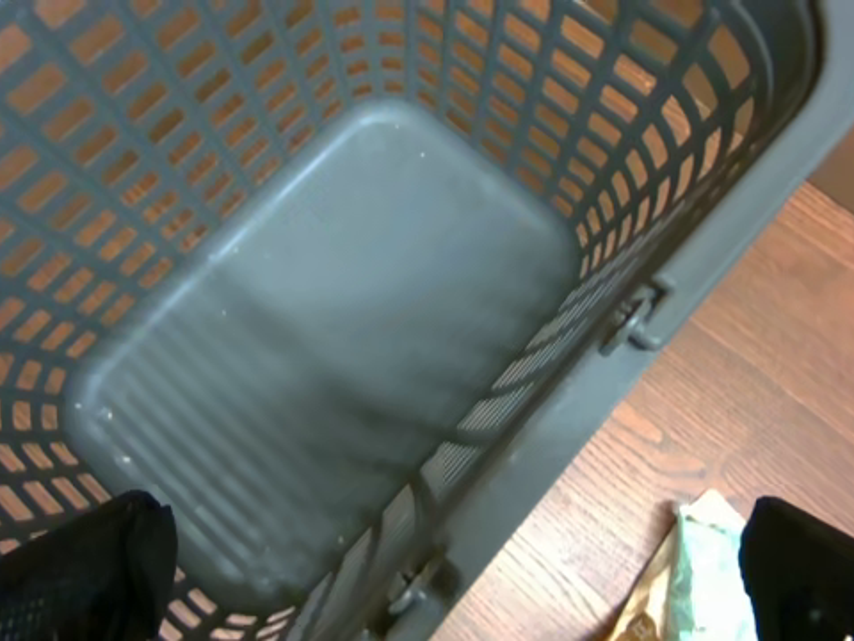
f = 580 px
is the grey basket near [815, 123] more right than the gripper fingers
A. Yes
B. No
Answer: A
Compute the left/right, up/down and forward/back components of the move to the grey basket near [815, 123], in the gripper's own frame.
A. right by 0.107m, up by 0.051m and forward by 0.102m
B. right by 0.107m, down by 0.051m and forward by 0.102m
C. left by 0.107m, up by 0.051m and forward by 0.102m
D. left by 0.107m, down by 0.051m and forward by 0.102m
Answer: A
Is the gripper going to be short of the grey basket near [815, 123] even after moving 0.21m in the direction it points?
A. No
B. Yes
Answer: A
